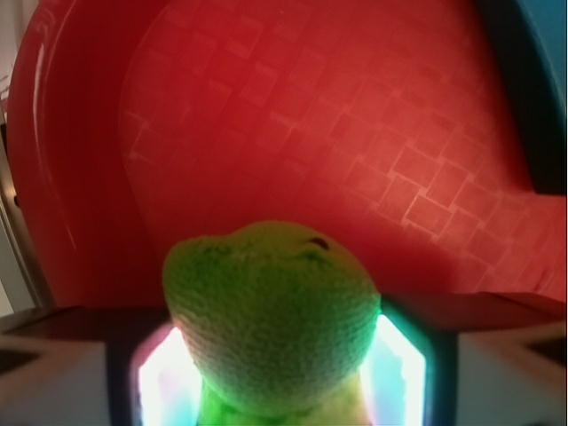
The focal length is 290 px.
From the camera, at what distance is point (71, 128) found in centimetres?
6.5

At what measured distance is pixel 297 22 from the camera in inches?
2.62

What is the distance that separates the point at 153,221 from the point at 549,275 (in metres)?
0.108

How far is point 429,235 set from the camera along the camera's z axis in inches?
2.87

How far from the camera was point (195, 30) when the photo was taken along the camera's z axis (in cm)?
6.7

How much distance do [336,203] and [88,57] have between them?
0.068 metres

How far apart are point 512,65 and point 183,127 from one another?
7.9cm

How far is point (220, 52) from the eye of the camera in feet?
0.223

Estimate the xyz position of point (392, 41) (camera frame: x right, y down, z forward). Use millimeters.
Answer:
(29, -42, 66)

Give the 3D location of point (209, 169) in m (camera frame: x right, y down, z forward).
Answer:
(-0.015, -0.012, 0.072)

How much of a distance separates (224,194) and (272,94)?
2.7 centimetres

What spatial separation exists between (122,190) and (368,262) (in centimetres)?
6.5

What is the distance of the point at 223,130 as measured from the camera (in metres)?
0.071

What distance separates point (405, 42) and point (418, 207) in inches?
1.56

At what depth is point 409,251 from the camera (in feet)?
0.242

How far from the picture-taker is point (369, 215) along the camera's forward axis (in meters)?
0.073

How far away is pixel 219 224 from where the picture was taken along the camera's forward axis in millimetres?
74

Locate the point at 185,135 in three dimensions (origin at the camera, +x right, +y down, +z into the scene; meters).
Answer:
(-0.021, -0.020, 0.071)
